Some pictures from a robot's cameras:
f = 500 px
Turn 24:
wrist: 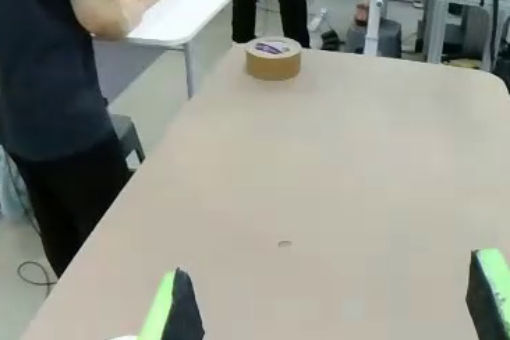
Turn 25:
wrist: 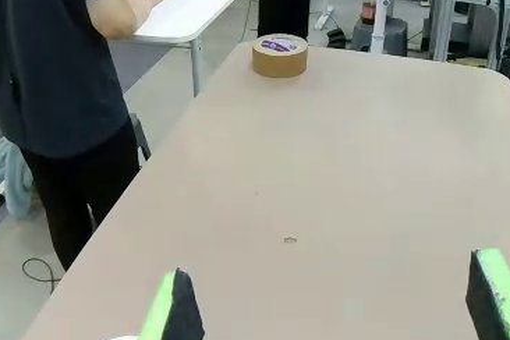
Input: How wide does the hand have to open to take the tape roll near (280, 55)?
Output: 10.8 cm
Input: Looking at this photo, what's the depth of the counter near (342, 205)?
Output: 66.3 cm
